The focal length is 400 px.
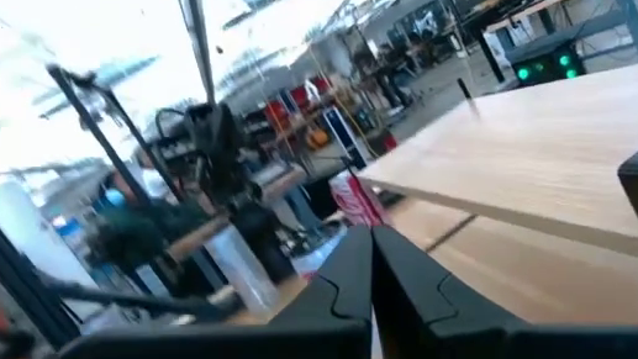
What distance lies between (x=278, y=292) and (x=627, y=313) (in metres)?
0.514

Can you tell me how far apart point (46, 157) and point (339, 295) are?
480.3cm

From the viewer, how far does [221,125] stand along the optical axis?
580 mm

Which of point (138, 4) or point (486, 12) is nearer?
point (138, 4)

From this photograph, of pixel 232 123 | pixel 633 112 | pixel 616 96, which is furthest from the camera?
pixel 232 123

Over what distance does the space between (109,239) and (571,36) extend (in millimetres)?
3649

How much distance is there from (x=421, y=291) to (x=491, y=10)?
4538mm

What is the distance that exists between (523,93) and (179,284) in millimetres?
2129

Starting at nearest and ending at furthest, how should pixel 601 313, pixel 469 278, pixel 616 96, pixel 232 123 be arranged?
1. pixel 616 96
2. pixel 601 313
3. pixel 469 278
4. pixel 232 123

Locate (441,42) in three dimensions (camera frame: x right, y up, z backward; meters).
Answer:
(1.431, 1.602, -4.613)

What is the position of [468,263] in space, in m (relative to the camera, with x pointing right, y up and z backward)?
(0.176, -0.098, -0.468)

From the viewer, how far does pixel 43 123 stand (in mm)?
4004

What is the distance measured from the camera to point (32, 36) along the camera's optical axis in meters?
3.148

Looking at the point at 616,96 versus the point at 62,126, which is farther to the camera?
the point at 62,126

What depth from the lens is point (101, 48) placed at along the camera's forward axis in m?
3.713

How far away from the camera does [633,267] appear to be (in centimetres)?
32.5

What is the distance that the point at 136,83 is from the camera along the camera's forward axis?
4134mm

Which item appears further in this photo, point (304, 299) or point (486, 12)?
point (486, 12)

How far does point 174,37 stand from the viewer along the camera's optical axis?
3903 millimetres

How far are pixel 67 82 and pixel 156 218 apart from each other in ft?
3.009

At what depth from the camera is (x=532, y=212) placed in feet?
0.675

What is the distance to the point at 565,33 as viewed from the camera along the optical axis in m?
3.292

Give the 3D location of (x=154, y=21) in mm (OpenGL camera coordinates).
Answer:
(-1456, 1405, -3593)
